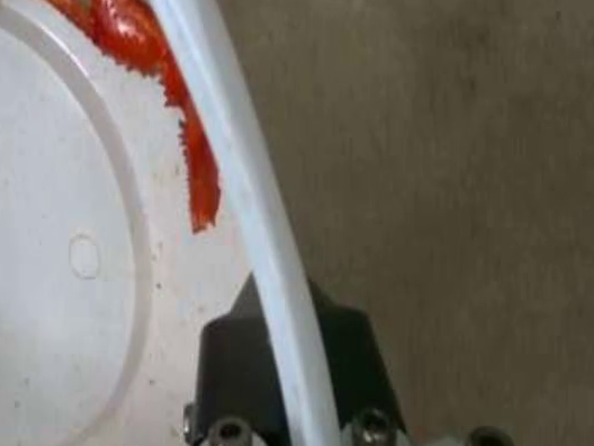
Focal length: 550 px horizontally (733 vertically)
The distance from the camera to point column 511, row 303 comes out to 74.5 centimetres.
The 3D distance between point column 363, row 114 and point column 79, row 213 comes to 59.0 centimetres.
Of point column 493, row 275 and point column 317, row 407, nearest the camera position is point column 317, row 407.
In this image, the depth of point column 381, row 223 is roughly 74.8 centimetres.
